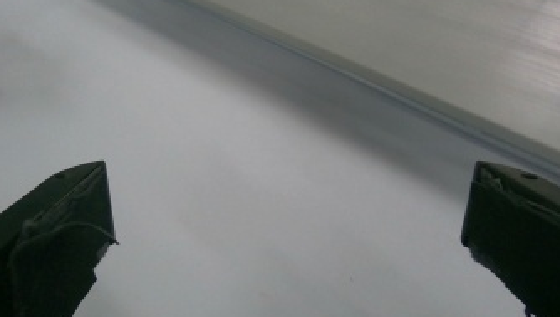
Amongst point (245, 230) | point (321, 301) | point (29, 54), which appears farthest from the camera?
point (29, 54)

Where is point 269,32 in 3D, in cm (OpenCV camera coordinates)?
(-0.8, -8.9, 25.7)

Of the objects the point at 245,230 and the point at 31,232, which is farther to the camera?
the point at 245,230

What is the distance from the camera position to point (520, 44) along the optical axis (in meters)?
0.226

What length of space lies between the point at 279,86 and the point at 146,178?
0.338 ft

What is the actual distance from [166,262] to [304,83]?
0.139 metres

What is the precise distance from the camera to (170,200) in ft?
0.656

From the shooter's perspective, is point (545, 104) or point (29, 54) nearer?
point (545, 104)

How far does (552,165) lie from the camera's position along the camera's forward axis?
191 mm

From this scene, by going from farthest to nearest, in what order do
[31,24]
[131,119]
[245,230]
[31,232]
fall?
[31,24] → [131,119] → [245,230] → [31,232]

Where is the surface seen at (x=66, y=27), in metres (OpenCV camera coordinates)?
(-0.183, -0.112, 0.296)

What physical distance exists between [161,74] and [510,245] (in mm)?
235

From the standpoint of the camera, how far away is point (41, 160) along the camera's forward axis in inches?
8.70

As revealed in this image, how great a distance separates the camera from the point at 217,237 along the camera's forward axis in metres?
0.187

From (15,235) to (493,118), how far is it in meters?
0.211

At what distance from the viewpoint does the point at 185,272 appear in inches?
6.99

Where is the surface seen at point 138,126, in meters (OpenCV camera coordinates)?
(-0.093, -0.021, 0.232)

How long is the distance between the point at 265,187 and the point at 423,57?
124 mm

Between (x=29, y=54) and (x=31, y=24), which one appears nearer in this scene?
(x=29, y=54)

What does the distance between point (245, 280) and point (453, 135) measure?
13.9 centimetres

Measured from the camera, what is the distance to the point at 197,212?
195 mm

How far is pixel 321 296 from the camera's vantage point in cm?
16.8

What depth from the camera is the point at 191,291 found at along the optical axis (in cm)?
17.2
